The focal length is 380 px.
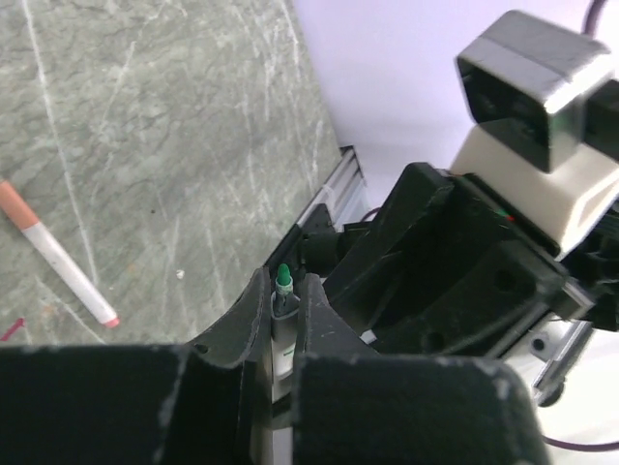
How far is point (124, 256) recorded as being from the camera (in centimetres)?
30.5

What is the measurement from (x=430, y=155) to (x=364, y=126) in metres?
0.134

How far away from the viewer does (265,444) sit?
75 millimetres

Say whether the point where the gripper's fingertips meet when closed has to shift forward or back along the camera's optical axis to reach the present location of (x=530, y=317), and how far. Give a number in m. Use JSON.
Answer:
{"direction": "back", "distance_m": 0.021}

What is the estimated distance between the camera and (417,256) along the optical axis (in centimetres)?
17.1

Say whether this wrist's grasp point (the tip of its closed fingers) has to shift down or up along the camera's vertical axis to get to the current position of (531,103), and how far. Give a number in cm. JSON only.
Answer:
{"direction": "up", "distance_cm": 5.8}

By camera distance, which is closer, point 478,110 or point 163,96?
point 478,110

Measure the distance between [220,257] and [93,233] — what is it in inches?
5.44

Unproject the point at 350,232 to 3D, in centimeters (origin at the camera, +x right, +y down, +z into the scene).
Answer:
(5.3, -0.4, 48.0)

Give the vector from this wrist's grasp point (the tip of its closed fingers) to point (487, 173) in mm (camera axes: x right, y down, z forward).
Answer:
(79, -43, 5)

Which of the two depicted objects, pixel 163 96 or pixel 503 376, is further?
pixel 163 96

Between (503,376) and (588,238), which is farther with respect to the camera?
(588,238)

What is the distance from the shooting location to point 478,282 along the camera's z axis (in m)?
0.133

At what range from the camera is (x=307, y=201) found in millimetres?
572

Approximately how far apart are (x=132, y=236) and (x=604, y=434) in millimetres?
1322

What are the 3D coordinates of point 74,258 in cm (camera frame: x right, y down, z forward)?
(-16.9, 1.7, 27.1)

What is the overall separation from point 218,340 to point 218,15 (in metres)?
0.447

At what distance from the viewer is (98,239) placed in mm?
287

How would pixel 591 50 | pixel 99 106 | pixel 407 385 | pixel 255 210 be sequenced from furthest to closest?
pixel 255 210
pixel 99 106
pixel 591 50
pixel 407 385

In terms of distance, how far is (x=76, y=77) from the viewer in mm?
281

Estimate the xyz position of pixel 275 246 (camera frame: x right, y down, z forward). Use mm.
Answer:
(-43, 15, 491)

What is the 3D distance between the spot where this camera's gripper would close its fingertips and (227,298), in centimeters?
27.5

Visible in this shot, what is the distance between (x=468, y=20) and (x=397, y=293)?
53.5 centimetres

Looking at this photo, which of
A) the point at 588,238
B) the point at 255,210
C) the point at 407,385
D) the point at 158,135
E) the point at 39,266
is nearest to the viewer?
the point at 407,385

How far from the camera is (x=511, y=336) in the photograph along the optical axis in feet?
0.445

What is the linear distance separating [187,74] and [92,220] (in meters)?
0.183

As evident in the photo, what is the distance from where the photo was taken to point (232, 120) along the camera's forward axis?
1.428 feet
